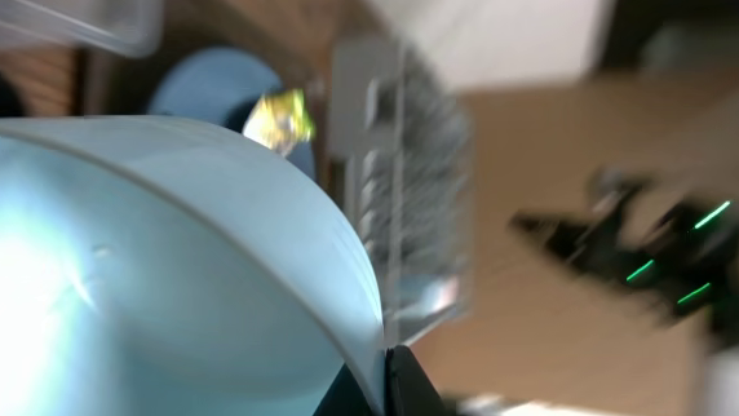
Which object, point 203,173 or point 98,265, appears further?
point 98,265

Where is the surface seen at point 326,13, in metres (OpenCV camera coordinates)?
(-0.057, -0.257, 0.561)

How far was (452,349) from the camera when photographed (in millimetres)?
1118

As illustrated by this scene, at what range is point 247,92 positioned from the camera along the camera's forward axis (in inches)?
15.19

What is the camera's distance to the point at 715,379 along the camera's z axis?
0.43 metres

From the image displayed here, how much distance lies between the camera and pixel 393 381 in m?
0.07

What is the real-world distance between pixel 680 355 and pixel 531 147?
571 mm

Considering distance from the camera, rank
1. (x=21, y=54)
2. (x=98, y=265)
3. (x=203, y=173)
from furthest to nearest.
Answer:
(x=21, y=54) → (x=98, y=265) → (x=203, y=173)

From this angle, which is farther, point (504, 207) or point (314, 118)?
point (504, 207)

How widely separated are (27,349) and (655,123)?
1113 millimetres

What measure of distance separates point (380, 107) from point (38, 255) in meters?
0.47

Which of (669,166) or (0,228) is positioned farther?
(669,166)

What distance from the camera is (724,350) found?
42.0cm

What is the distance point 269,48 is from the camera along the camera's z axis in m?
0.45

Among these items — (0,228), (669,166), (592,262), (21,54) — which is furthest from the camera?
(669,166)

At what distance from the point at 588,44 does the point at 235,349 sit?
97.9 centimetres

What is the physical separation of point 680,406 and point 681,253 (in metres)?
0.71

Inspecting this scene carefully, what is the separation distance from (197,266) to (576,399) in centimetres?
111.0

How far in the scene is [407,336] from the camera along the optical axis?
2.019 feet

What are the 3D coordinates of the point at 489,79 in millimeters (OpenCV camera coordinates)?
(307, -329, 1076)

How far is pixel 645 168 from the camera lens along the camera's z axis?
929 mm

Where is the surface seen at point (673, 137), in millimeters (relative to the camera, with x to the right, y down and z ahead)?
(670, -155, 908)

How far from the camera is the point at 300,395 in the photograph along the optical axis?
0.13 metres
